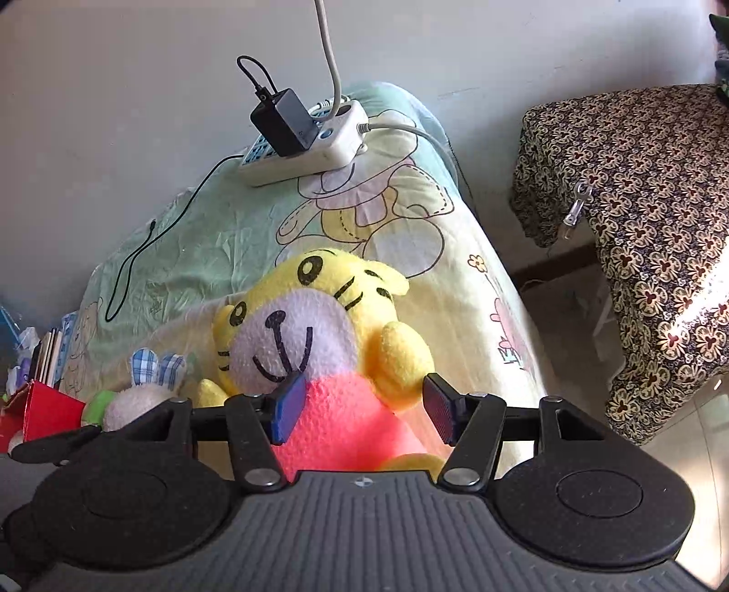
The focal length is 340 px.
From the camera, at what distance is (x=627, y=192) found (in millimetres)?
318

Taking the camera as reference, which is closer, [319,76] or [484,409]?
[484,409]

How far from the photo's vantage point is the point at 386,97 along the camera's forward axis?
15.58 inches

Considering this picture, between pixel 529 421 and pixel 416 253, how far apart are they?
0.598ft

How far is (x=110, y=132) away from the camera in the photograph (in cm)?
40.2

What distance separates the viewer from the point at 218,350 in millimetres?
188

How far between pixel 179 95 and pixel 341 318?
47.8cm

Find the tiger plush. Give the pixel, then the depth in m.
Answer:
(328, 337), 0.160 m

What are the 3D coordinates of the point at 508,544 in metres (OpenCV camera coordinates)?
(0.022, 0.039, 0.038)

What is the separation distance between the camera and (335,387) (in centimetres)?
14.9

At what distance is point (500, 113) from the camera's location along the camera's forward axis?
0.50 meters

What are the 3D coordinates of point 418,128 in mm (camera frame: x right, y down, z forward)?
(61, -190, 351)

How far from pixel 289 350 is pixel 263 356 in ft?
0.05

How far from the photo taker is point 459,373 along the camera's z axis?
195 millimetres

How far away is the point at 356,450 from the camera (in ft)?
0.42

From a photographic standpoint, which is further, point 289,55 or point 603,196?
point 289,55

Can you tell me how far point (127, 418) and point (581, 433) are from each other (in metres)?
0.28

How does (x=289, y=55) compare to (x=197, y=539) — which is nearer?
(x=197, y=539)
